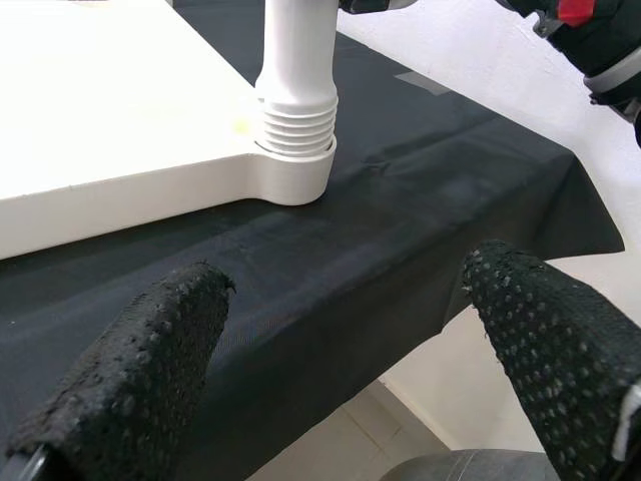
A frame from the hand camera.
| the surface at 598,399 distance to camera | 2.4 inches. |
| d_depth(the surface at 428,69, the surface at 574,351) | 19.7 inches. |
| camera-to-surface at 278,26 distance | 9.4 inches. |
| depth to the surface at 56,256 | 9.4 inches. |
| the surface at 278,26 → the surface at 99,289 length | 7.2 inches. |
| the surface at 244,372 camera depth | 8.8 inches. |
| the surface at 99,289 camera range | 9.0 inches. |
